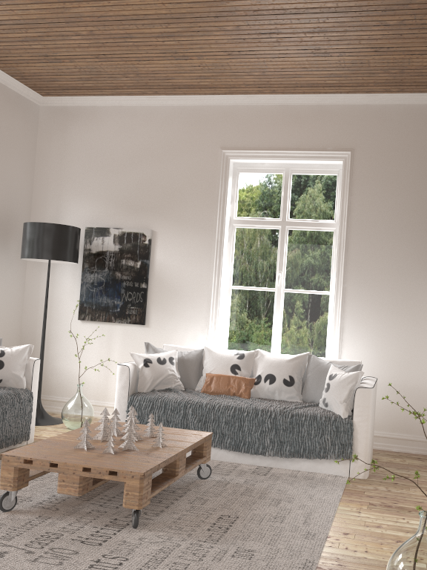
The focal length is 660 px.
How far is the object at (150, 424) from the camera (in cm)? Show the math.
Edges: (152, 413), (144, 438)
Physical span: about 15.7 cm
Span in the image = sqrt((152 - 144)^2 + (438 - 413)^2) = 26 px
Depth = focal length * physical span / span in the image = 660 * 15.7 / 26 = 398.5 cm
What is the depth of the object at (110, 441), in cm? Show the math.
Edges: (111, 428), (107, 453)
Physical span: about 13.5 cm
Span in the image = sqrt((111 - 107)^2 + (453 - 428)^2) = 25 px
Depth = focal length * physical span / span in the image = 660 * 13.5 / 25 = 356.4 cm
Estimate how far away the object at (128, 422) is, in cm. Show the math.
Edges: (132, 405), (123, 435)
Physical span: about 19.2 cm
Span in the image = sqrt((132 - 123)^2 + (435 - 405)^2) = 31 px
Depth = focal length * physical span / span in the image = 660 * 19.2 / 31 = 408.8 cm
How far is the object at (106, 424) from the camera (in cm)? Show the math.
Edges: (106, 407), (94, 440)
Physical span: about 20.2 cm
Span in the image = sqrt((106 - 94)^2 + (440 - 407)^2) = 35 px
Depth = focal length * physical span / span in the image = 660 * 20.2 / 35 = 380.9 cm
